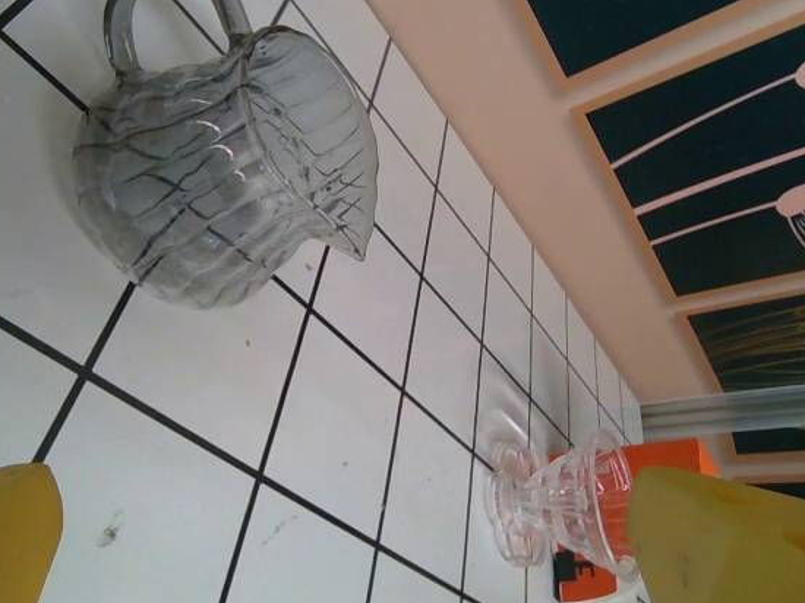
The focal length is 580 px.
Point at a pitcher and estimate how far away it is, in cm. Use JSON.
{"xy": [226, 161], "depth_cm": 20.0}
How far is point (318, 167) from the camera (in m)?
0.27
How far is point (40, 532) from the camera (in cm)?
8.9
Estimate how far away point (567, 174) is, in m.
0.59
